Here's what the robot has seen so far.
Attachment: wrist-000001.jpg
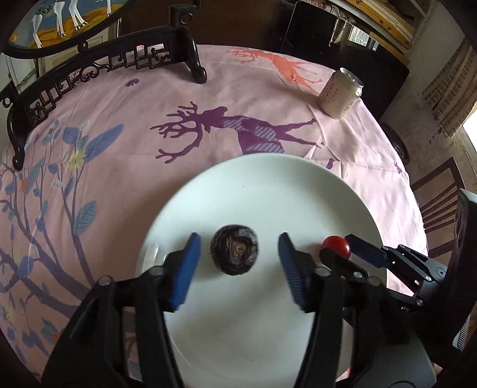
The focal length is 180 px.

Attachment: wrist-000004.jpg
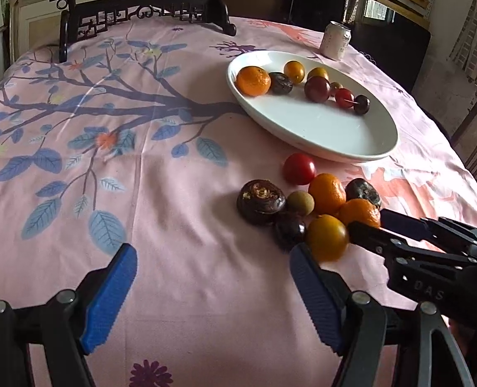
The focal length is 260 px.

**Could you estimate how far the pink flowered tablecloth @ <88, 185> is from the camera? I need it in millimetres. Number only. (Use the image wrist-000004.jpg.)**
196

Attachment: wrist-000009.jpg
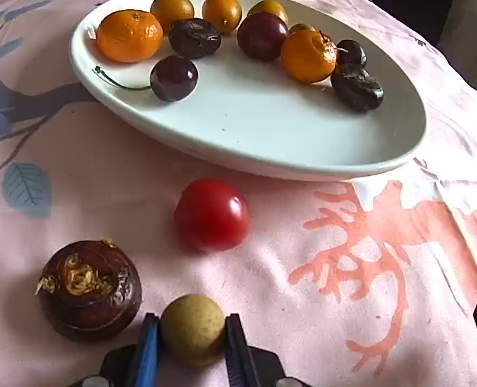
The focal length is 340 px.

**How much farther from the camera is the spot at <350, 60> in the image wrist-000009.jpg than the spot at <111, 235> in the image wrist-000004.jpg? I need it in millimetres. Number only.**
80

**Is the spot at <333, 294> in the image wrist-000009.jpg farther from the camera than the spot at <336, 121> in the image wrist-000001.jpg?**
No

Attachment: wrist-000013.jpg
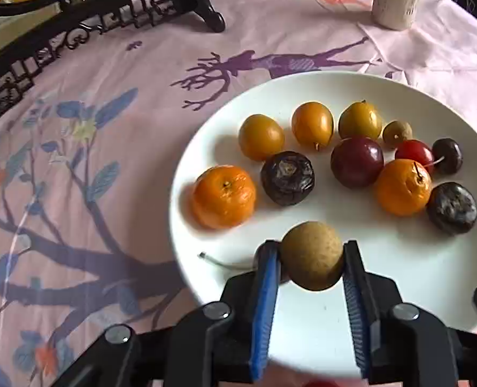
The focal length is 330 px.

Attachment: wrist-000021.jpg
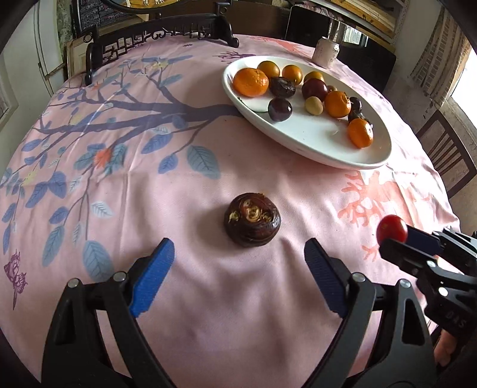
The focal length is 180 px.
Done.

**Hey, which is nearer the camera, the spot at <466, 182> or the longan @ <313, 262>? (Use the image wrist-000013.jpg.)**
longan @ <313, 262>

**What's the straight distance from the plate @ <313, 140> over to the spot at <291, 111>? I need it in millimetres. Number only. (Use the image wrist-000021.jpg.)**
41

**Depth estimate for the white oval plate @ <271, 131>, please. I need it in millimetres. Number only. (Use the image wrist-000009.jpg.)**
197

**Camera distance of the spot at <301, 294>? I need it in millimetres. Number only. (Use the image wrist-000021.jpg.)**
114

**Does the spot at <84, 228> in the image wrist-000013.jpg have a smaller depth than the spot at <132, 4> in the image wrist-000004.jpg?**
Yes

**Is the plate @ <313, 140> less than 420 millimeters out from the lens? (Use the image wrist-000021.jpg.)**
Yes

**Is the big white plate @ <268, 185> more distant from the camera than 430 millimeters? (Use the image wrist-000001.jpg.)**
No

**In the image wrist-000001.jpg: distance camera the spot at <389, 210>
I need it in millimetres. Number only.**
225

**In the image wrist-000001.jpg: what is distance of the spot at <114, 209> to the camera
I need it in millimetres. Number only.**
152

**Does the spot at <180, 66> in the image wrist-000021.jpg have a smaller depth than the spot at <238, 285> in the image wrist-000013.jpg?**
No

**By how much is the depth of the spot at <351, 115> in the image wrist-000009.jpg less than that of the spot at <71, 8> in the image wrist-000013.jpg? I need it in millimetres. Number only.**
113

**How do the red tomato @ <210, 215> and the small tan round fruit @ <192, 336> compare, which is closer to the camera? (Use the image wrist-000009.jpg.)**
small tan round fruit

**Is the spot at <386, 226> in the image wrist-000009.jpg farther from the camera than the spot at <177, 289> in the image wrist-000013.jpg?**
No

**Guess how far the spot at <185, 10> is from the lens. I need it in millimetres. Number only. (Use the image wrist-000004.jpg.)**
468

